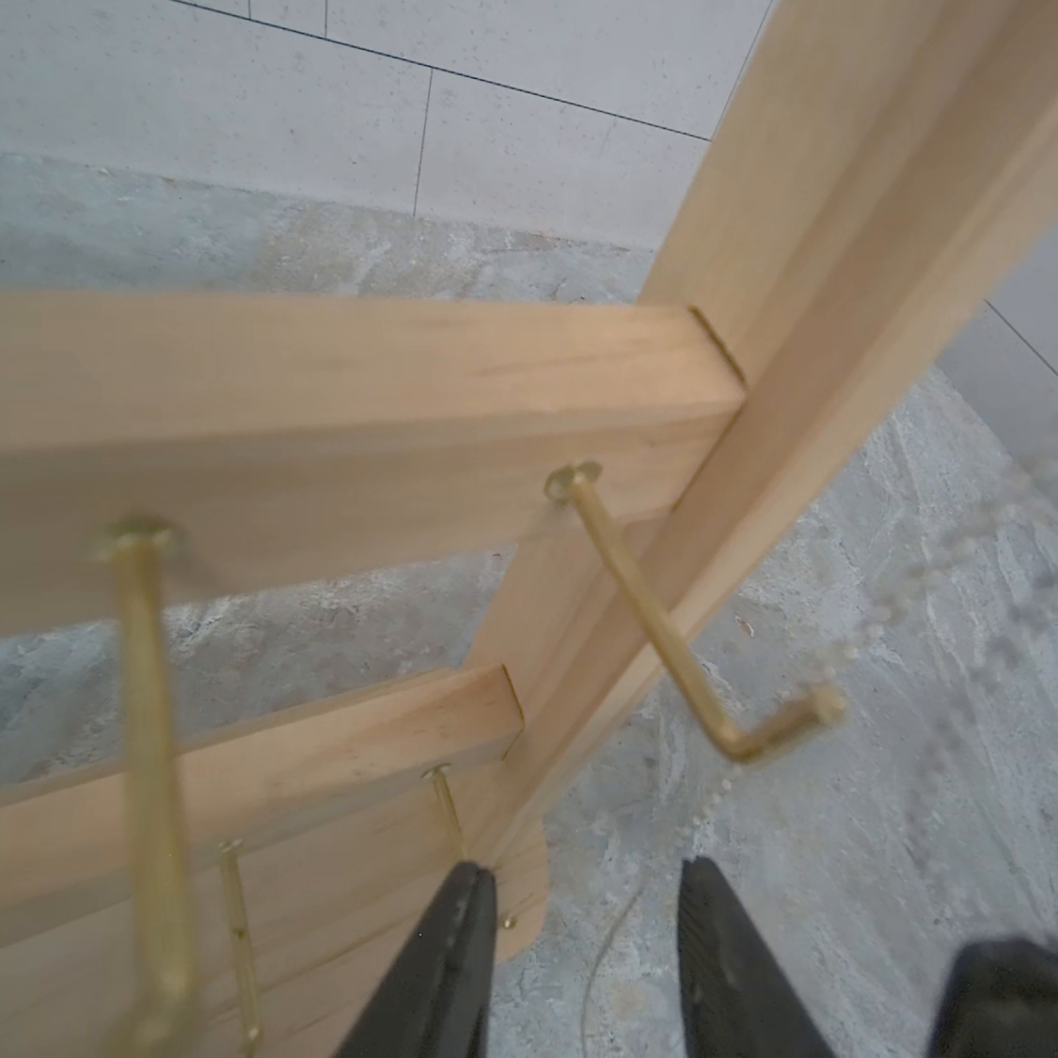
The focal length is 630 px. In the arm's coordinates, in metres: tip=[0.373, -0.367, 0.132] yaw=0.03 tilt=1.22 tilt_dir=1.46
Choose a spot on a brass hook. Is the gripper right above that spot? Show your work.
Brass hook: pixel (578, 483)
Spot straight below the gripper: (446, 992)
Error right in the picture: about -0.018 m (as if seen from straight overhead; perspective puts the point's pixel right of the landing spot)
Error up in the picture: about 0.026 m
Picture right, in the arm's axes = (cos(yaw), sin(yaw)) = (cos(0.03), sin(0.03)) = (1.000, 0.030)
Picture up, in the arm's axes = (-sin(yaw), cos(yaw)) = (-0.030, 1.000)
Move = error right * picture right + error up * picture up = -0.018 * (1.000, 0.030) + 0.026 * (-0.030, 1.000) = (-0.019, 0.025) m
New position = tip + move = (0.373, -0.367) + (-0.019, 0.025) = (0.354, -0.342) m
Length of the move = sqrt((-0.019)^2 + 0.025^2) = 0.031 m
Lined up (within 0.02 m)? 0.031 >= 0.02, so no
